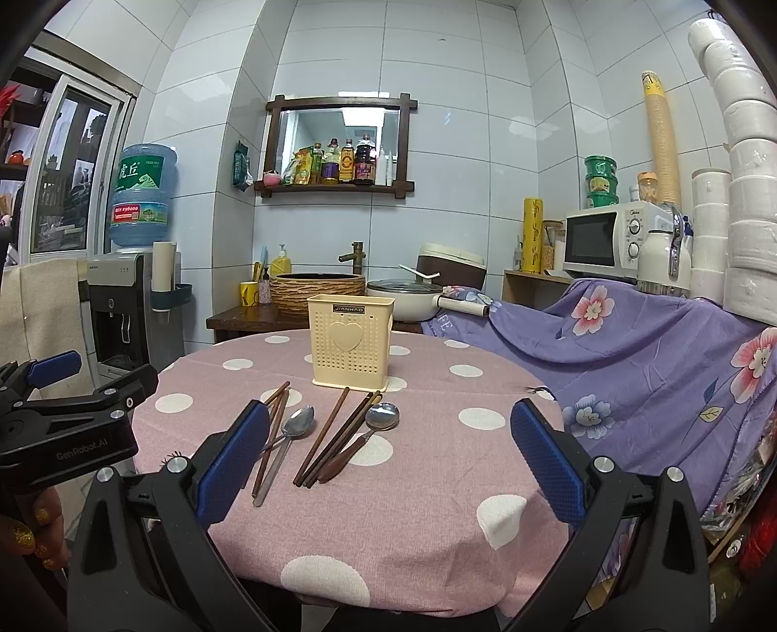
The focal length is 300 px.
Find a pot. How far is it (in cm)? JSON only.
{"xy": [416, 301], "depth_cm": 100.2}
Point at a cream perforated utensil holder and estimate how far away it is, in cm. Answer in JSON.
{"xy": [349, 327], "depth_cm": 48.4}
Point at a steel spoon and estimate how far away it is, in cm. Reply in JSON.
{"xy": [297, 424], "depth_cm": 35.1}
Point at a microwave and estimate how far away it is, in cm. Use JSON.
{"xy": [605, 237], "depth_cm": 80.0}
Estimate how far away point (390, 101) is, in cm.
122.5
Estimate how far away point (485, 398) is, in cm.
48.4
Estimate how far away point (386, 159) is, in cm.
126.2
